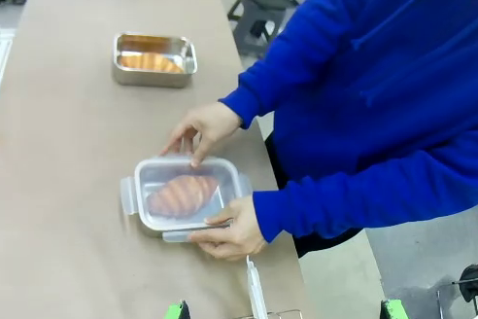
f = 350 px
Edge to edge, the croissant seen at (187, 193) spans seventy-five millimetres.
The estimated distance from the container seen at (146, 60) to the croissant seen at (187, 193) is three hundred forty millimetres.
Measured end to end, the croissant seen at (187, 193) is approximately one hundred seventeen millimetres.
Seen from the camera, the croissant seen at (187, 193) lies at a depth of six hundred fourteen millimetres.
